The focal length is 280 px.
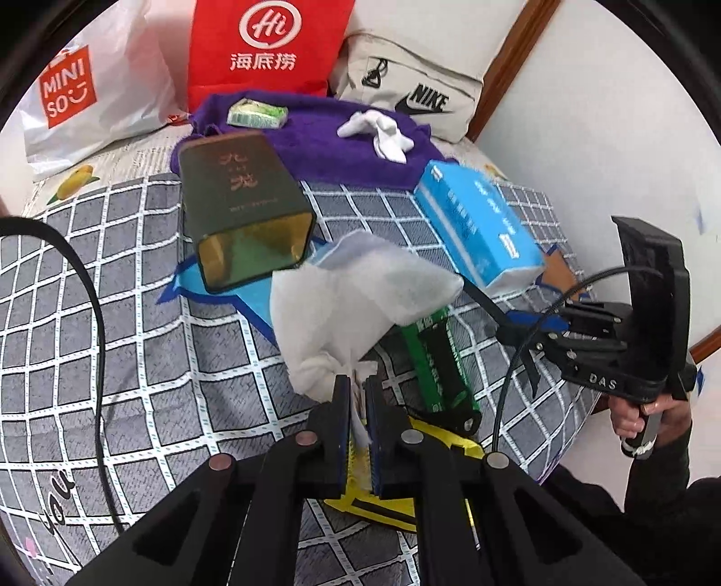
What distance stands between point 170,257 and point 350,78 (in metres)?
0.41

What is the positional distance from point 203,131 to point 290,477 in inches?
12.69

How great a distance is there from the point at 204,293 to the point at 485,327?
0.794 ft

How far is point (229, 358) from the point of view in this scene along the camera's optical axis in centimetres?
16.4

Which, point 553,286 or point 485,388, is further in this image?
point 553,286

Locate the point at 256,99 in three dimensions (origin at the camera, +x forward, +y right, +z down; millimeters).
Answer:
(302, -148, -319)

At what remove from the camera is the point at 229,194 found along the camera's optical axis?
0.490 ft

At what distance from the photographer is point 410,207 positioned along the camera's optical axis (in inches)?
11.85

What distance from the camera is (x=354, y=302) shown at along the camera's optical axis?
0.15 meters

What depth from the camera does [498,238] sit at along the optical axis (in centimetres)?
23.0

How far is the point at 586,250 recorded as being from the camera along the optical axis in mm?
497

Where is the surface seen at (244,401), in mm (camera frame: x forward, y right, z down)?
(153, -67, 54)

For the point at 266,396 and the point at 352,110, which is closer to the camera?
the point at 266,396

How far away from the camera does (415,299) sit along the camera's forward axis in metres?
0.17

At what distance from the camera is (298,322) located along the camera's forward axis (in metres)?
0.15

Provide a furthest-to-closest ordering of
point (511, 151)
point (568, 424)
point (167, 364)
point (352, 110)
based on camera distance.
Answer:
1. point (511, 151)
2. point (352, 110)
3. point (568, 424)
4. point (167, 364)

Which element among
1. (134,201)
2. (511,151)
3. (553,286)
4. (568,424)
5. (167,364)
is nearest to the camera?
(167,364)

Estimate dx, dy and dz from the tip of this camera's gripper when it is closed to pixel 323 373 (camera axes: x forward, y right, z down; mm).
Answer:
(16, -17, -3)

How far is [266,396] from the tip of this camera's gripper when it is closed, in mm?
62

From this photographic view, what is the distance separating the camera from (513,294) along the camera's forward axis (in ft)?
0.92

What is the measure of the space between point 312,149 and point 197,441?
0.874ft

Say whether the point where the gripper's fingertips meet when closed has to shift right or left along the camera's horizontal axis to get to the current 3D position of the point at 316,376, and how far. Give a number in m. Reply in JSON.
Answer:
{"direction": "left", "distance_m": 0.021}

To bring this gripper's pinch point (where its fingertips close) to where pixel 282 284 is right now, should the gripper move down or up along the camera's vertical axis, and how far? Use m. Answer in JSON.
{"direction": "up", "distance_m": 0.050}

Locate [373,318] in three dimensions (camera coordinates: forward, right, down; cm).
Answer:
(15.9, 1.0, 0.3)

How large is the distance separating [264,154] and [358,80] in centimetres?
32.2

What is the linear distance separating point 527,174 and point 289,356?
77.1 centimetres
